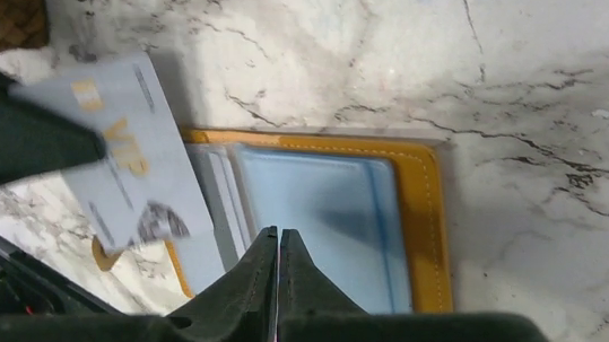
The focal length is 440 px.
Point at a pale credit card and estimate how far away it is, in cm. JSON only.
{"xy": [140, 194], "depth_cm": 19.6}
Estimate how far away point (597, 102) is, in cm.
10.3
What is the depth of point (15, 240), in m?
0.452
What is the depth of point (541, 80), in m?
0.108
